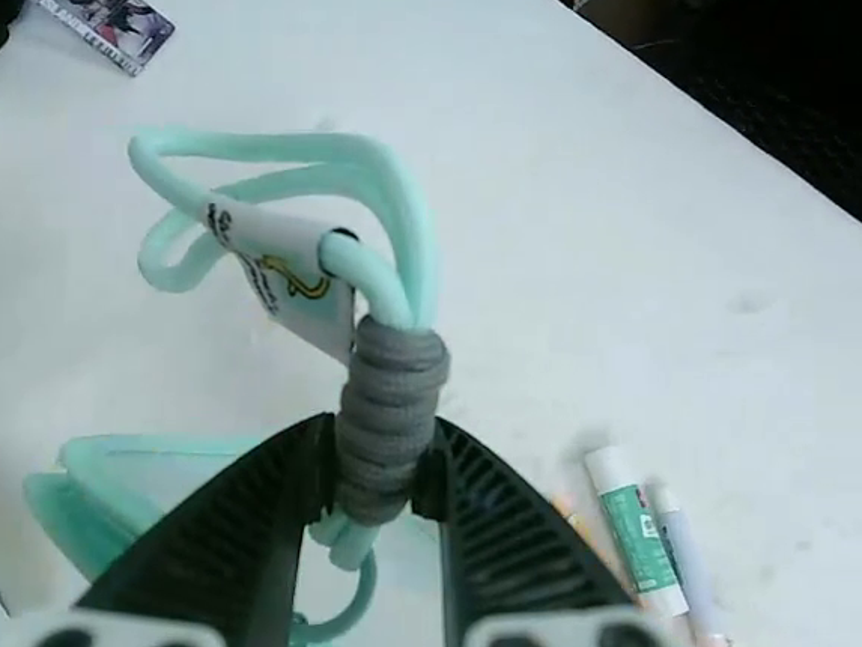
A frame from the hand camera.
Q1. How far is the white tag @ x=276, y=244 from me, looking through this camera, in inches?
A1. 5 inches

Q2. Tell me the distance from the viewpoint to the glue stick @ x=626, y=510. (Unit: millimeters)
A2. 343 millimeters

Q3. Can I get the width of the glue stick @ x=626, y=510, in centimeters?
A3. 2 centimeters

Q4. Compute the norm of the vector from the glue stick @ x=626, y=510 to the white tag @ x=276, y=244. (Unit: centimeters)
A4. 28 centimeters

